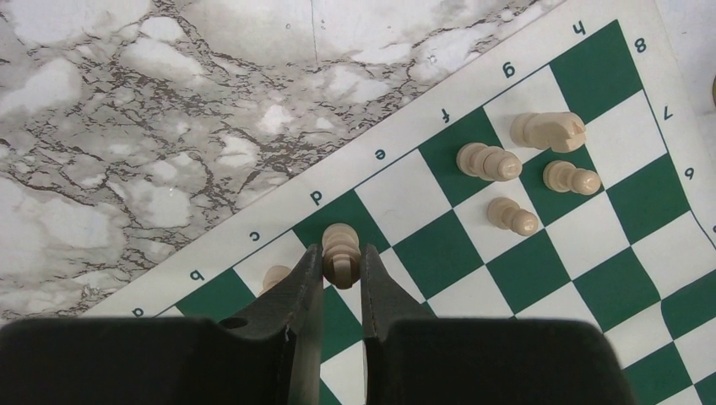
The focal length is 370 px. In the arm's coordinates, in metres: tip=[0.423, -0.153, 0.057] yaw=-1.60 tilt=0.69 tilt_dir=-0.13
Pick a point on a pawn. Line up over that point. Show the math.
Pawn: at (565, 179)
Where the gripper would land: (343, 253)
Offset right in the image ≈ 0.106 m
Offset up in the image ≈ 0.026 m
Image right, in the arm's axes = (cos(yaw), sin(yaw)) = (cos(-1.60), sin(-1.60)) = (-0.029, -1.000)
Image up, in the arm's axes = (-sin(yaw), cos(yaw)) = (1.000, -0.029)
Move = offset right · image right + offset up · image up = 0.106 · (-0.029, -1.000) + 0.026 · (1.000, -0.029) = (0.023, -0.107) m
Target = tip + move = (0.423, -0.153) + (0.023, -0.107) = (0.446, -0.260) m
Length of the move = √(0.023² + (-0.107)²) = 0.109 m
Lined up before moving (within 0.02 m)? 0.109 ≥ 0.02, so no
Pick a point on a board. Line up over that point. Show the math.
Board: at (612, 267)
Where the gripper would land: (343, 253)
Offset right in the image ≈ 0.151 m
Offset up in the image ≈ -0.026 m
Image right, in the arm's axes = (cos(yaw), sin(yaw)) = (cos(-1.60), sin(-1.60)) = (-0.029, -1.000)
Image up, in the arm's axes = (-sin(yaw), cos(yaw)) = (1.000, -0.029)
Move = offset right · image right + offset up · image up = 0.151 · (-0.029, -1.000) + (-0.026) · (1.000, -0.029) = (-0.030, -0.150) m
Target = tip + move = (0.423, -0.153) + (-0.030, -0.150) = (0.393, -0.303) m
Length of the move = √((-0.030)² + (-0.150)²) = 0.153 m
Lined up before moving (within 0.02 m)? 0.153 ≥ 0.02, so no
